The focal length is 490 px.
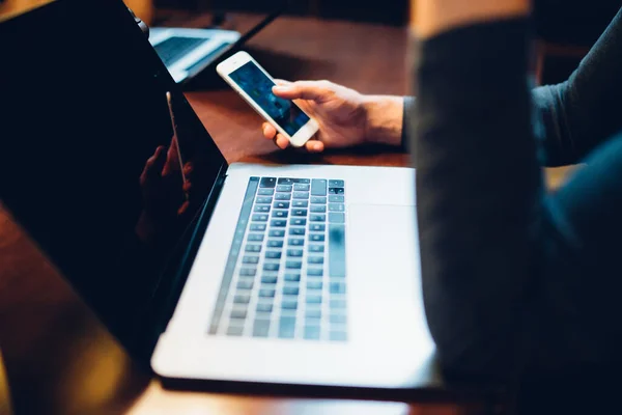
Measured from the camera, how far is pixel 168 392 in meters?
0.39

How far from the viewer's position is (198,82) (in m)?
0.95

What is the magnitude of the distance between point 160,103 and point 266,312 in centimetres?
29

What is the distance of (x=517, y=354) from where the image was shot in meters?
0.36

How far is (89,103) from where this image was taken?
45 cm

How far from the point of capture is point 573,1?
189 cm

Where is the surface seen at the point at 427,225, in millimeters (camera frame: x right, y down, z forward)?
(80, 12, 338)

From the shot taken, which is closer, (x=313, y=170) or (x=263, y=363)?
(x=263, y=363)

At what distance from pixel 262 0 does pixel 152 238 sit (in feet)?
7.75

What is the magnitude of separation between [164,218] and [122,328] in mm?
142

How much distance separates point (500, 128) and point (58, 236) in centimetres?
31

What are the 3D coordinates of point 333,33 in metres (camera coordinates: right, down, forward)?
(0.06, -0.44, 1.25)

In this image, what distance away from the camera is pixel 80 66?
46 centimetres

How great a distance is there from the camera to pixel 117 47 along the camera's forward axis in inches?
20.6

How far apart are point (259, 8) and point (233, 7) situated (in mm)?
208

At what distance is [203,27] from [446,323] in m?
1.00

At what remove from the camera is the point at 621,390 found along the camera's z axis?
0.39m

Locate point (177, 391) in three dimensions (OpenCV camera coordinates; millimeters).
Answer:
(-106, 147, 391)

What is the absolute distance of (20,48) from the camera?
0.39 meters

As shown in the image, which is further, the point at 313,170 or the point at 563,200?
the point at 313,170

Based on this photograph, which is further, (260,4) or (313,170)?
(260,4)

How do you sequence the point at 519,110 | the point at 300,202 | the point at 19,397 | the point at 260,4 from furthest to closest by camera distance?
the point at 260,4 → the point at 300,202 → the point at 19,397 → the point at 519,110

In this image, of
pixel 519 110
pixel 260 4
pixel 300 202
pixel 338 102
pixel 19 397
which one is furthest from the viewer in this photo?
pixel 260 4
